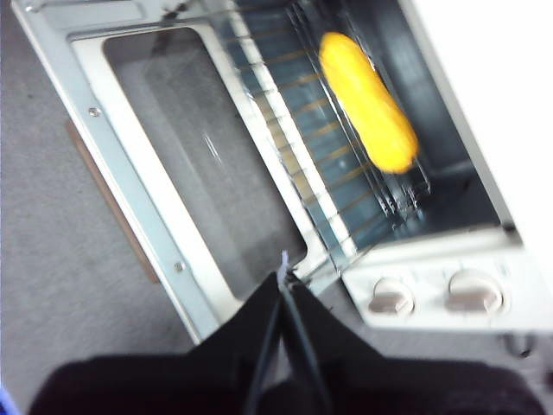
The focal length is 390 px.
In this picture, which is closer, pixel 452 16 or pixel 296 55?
pixel 452 16

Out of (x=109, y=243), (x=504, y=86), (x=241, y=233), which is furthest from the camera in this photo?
(x=241, y=233)

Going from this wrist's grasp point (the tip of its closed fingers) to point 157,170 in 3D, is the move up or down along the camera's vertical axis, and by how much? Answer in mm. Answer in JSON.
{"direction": "up", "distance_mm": 51}

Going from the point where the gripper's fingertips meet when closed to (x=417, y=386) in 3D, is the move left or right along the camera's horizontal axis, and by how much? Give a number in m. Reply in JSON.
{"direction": "right", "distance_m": 0.018}

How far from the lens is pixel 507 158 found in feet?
0.816

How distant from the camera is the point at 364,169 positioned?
36.5cm

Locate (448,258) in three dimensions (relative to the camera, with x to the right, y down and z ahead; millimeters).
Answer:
(123, 39, 291)

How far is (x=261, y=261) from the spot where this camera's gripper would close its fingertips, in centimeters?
23.7

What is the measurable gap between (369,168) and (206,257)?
0.174m

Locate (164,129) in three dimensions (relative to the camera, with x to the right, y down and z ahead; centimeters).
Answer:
(-10.4, -6.7, 34.1)

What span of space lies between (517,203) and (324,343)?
0.721ft

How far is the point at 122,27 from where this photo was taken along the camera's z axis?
0.322m

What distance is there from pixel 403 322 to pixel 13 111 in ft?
1.167

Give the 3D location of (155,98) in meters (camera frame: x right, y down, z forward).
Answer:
(-0.112, -0.094, 0.342)

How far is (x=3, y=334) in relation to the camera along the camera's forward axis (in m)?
0.246

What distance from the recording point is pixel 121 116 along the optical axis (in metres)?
0.274

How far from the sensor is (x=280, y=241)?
386 mm

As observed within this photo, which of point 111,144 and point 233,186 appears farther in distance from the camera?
point 233,186

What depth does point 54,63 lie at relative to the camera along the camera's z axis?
10.46 inches

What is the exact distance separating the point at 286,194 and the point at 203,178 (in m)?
0.081

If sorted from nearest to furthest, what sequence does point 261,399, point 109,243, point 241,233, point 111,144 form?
1. point 261,399
2. point 111,144
3. point 109,243
4. point 241,233

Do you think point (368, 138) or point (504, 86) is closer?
point (504, 86)

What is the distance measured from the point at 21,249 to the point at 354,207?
0.856 ft

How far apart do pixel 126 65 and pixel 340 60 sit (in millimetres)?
182

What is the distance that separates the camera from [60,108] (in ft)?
0.966

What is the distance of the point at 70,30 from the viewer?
11.24 inches

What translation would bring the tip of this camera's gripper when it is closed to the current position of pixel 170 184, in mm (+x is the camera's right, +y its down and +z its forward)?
(-82, -42, 149)
